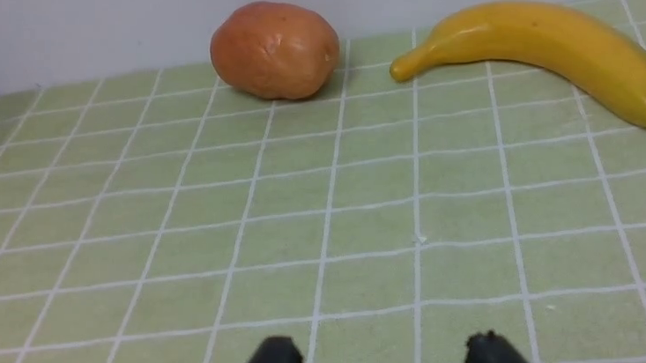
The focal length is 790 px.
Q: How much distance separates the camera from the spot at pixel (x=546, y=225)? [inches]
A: That's 13.2 in.
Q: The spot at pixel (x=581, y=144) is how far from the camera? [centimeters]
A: The camera is 37.5 cm from the spot at pixel (x=581, y=144).
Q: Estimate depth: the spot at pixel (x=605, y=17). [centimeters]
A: Maybe 47.2 cm.
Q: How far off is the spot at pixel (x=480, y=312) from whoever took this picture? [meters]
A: I'd estimate 0.303 m.
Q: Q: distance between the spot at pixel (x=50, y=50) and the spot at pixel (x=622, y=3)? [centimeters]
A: roughly 37.2 cm
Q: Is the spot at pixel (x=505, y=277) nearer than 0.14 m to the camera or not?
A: no
